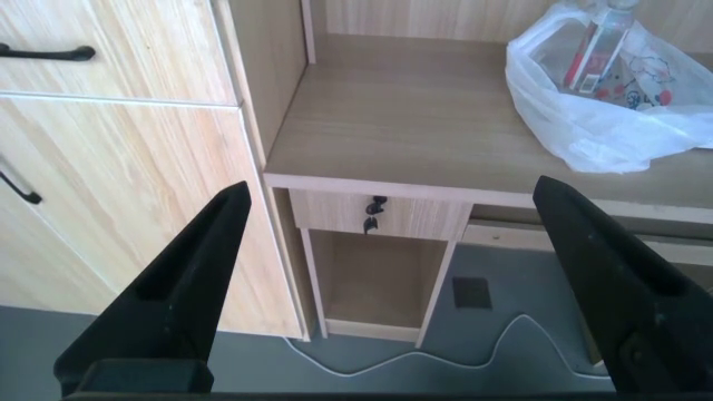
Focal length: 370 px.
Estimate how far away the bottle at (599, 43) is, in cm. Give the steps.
Real span ≈ 5.2 cm
Opposite edges: (584, 36), (618, 52)
Span in the image = √((618 - 584)² + (52 - 36)²) = 38 px
Depth = focal length × real span / span in the image = 370 × 5.2 / 38 = 50.6 cm
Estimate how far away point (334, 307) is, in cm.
91.4
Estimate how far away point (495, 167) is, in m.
0.511
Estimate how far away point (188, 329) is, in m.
0.084
